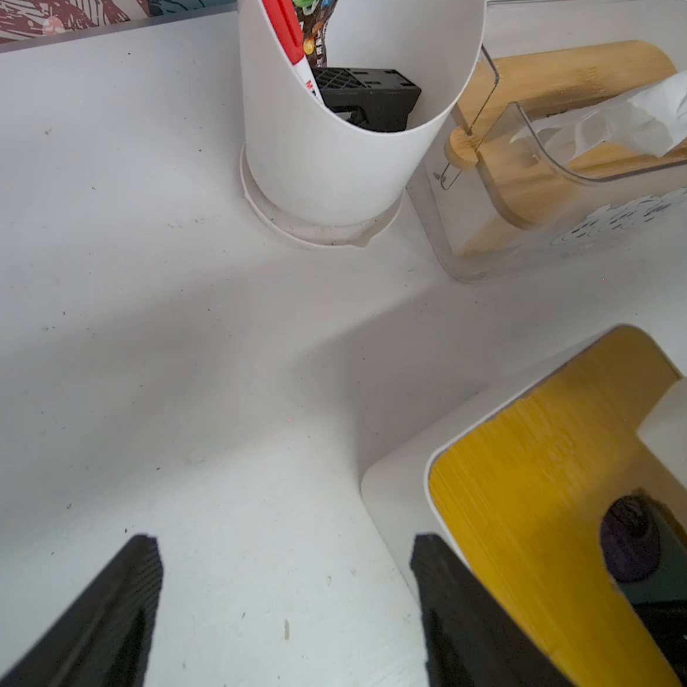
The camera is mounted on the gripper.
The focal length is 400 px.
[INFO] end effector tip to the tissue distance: 22.4 cm
